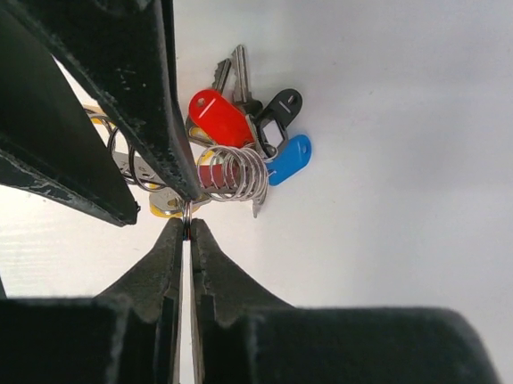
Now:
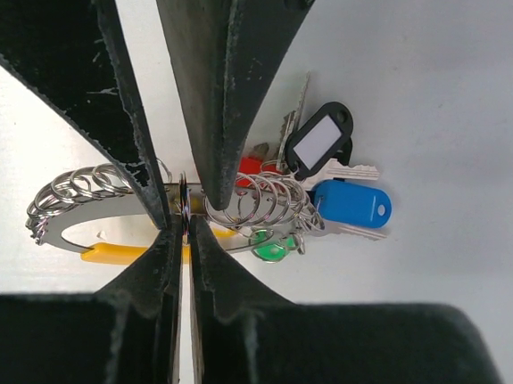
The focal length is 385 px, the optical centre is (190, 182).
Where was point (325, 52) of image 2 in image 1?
[272, 50]
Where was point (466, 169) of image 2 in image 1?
[386, 143]
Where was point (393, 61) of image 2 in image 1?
[329, 56]
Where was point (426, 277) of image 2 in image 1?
[355, 228]
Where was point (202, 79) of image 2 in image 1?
moved
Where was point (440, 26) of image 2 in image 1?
[367, 26]
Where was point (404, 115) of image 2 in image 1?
[338, 101]
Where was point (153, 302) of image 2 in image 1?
on the gripper
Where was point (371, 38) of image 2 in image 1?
[311, 38]
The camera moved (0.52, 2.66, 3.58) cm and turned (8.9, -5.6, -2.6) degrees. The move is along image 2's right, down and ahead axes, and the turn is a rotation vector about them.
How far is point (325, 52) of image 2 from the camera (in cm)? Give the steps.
Same point in image 1: (272, 50)
Lens distortion: small
Corrected for the turn = (272, 50) rotated by (-8.9, 5.6, 2.6) degrees = (313, 116)
Shift in y = 116 - 52 = 64 px
Pixels from centre = 116 - 182 = -66 px
Depth = (focal length * move down - pixels from centre * move ahead) / shift = (385 * 2.66 - (-66) * 3.58) / 64 = (1024.1 - (-236.28)) / 64 = 1260.38 / 64 = 19.7 cm
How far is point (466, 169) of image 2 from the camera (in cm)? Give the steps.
Same point in image 1: (386, 143)
Lens distortion: small
Corrected for the turn = (386, 143) rotated by (-8.9, 5.6, 2.6) degrees = (436, 213)
Shift in y = 213 - 169 = 44 px
Pixels from centre = 213 - 182 = 31 px
Depth = (focal length * move down - pixels from centre * move ahead) / shift = (385 * 2.66 - 31 * 3.58) / 44 = (1024.1 - 110.98) / 44 = 913.12 / 44 = 20.8 cm
